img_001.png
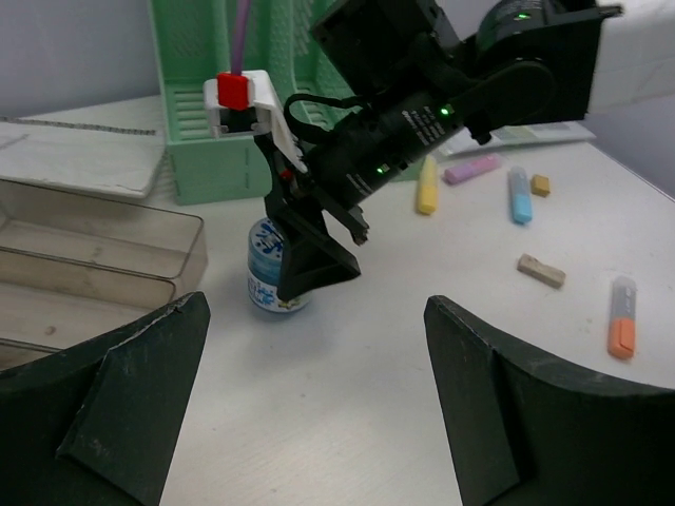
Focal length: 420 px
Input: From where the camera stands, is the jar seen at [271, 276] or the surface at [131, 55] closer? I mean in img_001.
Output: That would be the jar seen at [271, 276].
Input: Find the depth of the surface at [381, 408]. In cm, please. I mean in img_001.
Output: Roughly 37.5cm.
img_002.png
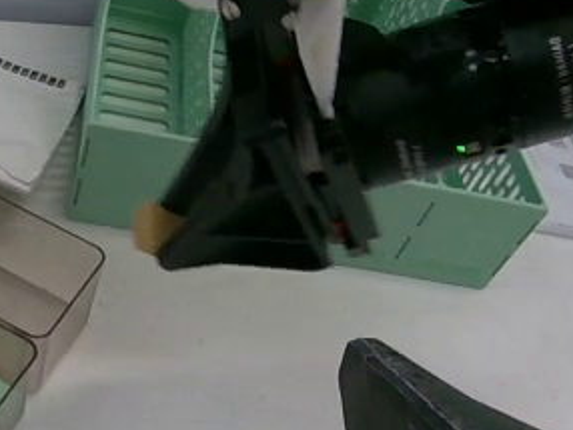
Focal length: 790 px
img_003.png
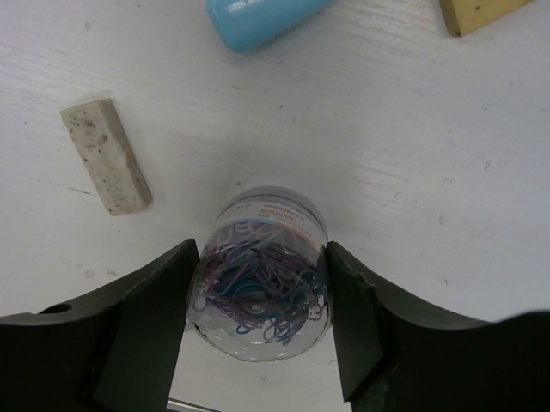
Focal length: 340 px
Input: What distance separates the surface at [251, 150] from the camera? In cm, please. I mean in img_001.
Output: Looks like 46.2cm.
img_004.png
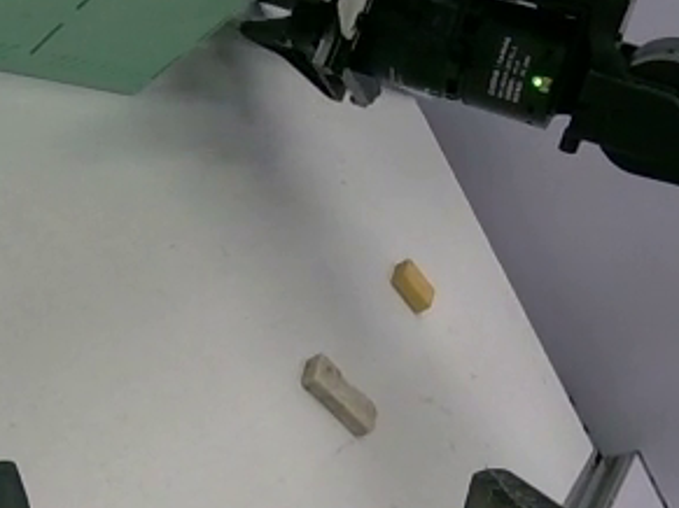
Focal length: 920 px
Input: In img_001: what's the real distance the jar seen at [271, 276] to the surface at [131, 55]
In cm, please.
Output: I get 43.6cm.
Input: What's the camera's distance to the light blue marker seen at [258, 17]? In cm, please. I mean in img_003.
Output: The light blue marker seen at [258, 17] sits about 11.8cm away.
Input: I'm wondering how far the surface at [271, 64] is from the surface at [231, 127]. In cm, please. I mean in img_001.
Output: My estimate is 39.9cm.
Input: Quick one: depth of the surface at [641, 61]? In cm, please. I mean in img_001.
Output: The surface at [641, 61] sits about 22.1cm away.
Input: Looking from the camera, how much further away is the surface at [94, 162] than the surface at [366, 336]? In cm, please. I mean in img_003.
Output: My estimate is 7.8cm.
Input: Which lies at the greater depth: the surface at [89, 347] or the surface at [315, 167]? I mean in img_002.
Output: The surface at [89, 347] is the farther one.
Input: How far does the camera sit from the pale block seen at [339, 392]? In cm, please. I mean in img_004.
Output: Approximately 52.0cm.
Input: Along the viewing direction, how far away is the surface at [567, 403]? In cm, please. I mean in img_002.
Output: Maybe 58.2cm.
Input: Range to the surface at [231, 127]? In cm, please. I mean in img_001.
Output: I'd say 26.6cm.
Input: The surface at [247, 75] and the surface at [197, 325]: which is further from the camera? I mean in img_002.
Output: The surface at [197, 325] is further away.
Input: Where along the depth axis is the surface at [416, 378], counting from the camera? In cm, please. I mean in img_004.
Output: About 61.9cm.
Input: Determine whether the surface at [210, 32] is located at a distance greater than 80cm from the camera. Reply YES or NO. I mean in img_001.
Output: NO
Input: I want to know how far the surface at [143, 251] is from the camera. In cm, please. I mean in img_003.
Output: About 19.1cm from the camera.
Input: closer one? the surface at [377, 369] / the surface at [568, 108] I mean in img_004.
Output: the surface at [568, 108]
